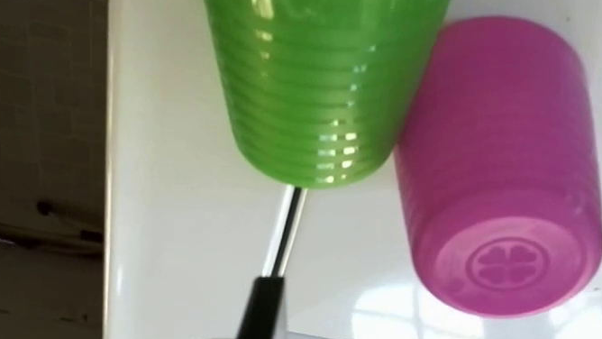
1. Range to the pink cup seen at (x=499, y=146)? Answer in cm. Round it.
That's 19 centimeters.
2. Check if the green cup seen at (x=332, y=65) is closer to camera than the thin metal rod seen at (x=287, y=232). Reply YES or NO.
YES
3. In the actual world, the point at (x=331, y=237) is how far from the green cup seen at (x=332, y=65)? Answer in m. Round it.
0.16 meters or so.
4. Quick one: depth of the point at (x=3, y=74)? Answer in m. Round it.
1.42 meters.
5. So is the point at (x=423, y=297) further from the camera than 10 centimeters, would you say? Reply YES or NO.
YES
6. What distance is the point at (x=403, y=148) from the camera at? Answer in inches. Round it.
Its depth is about 9 inches.
